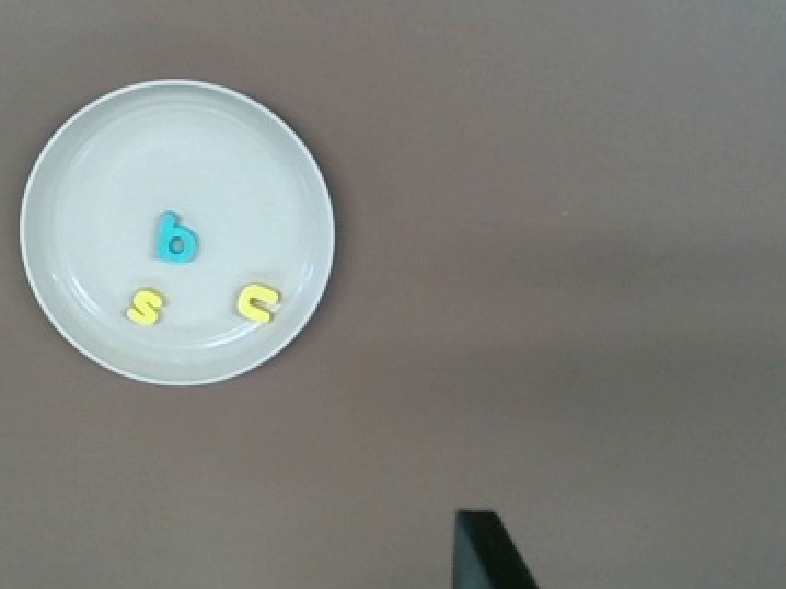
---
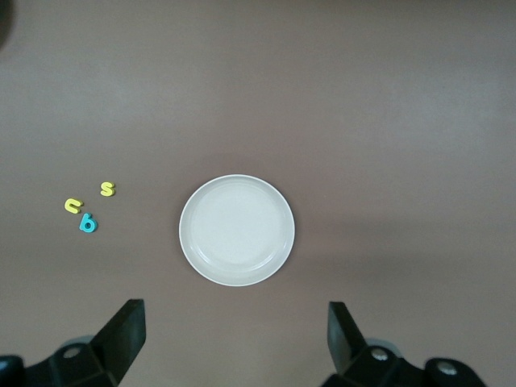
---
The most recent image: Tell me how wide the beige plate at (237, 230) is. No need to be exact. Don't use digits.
twenty centimetres
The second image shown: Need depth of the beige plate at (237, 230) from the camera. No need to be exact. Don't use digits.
fifty-six centimetres
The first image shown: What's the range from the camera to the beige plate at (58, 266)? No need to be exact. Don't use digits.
fifty-six centimetres
